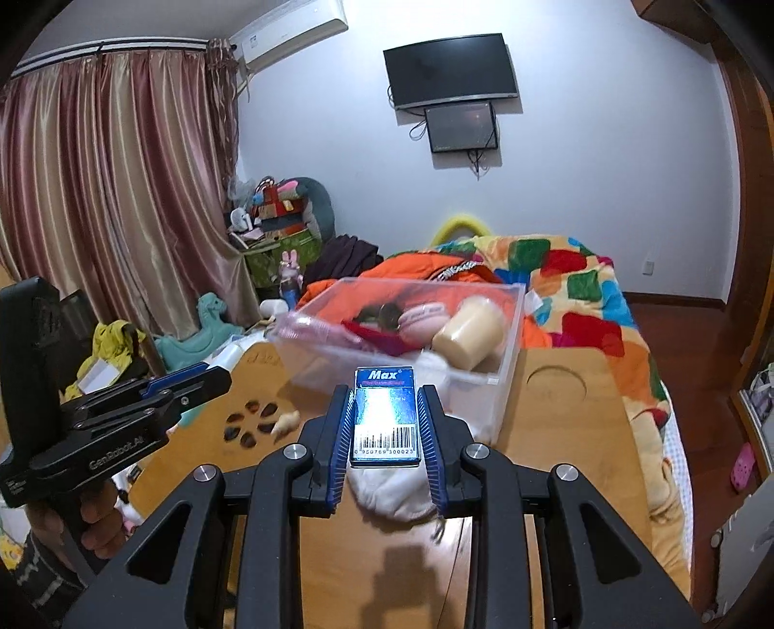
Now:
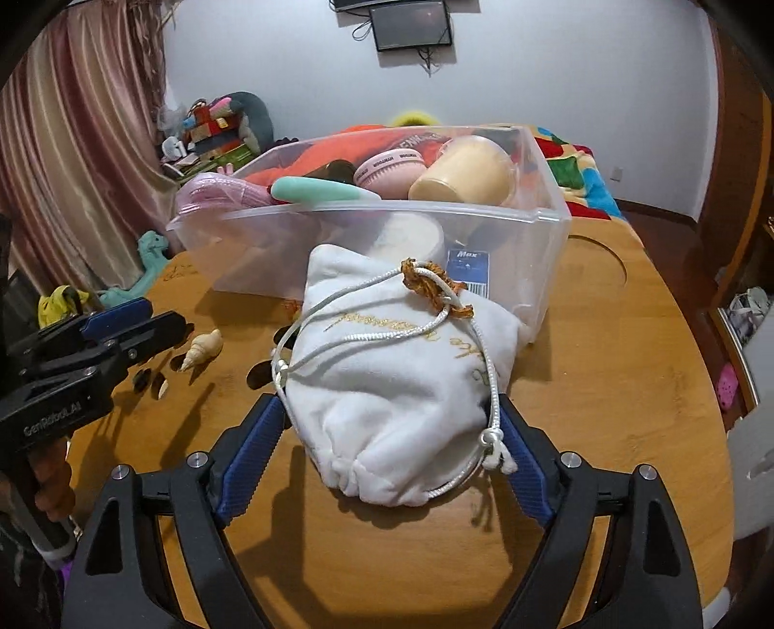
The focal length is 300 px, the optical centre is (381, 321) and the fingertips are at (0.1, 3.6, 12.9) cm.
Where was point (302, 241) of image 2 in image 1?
[357, 364]
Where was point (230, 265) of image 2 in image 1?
[306, 367]
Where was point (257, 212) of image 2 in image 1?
[335, 349]
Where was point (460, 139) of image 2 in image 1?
[471, 299]
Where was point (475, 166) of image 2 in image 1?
[476, 325]
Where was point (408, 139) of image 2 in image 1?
[438, 292]
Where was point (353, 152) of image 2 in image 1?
[400, 298]
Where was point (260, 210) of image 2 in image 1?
[337, 348]
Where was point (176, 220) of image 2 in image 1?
[274, 334]
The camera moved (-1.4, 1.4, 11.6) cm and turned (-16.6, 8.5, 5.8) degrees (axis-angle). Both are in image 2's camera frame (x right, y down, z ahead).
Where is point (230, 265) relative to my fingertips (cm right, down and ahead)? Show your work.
In image 1: (306, 367)
Lens distortion: too large to triangulate
Depth by eye ≈ 19.2 cm
Right of the camera ≈ -10.7 cm
Down from the camera ≈ -4.0 cm
Offset = (right, down, depth) - fingertips = (-10.7, -4.0, 19.2) - (0.1, 3.6, 12.9) = (-10.8, -7.6, 6.3) cm
If I closed now, would that point be between the fingertips? no
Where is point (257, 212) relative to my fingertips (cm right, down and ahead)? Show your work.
In image 1: (335, 349)
Lens distortion: too large to triangulate
Depth by eye ≈ 14.3 cm
Right of the camera ≈ -6.6 cm
Down from the camera ≈ -5.8 cm
Offset = (right, down, depth) - fingertips = (-6.6, -5.8, 14.3) - (0.1, 3.6, 12.9) = (-6.7, -9.4, 1.4) cm
If I closed now, would that point be between the fingertips? no
